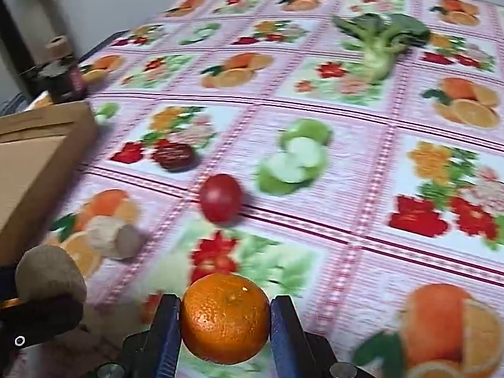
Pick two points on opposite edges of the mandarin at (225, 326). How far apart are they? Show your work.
True size ≈ 3.2 cm
Opposite edges: (225, 273), (225, 365)
Size in the image = 365 - 273 = 92 px
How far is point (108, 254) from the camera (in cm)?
22.3
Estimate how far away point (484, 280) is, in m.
0.157
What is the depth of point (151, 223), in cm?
24.9
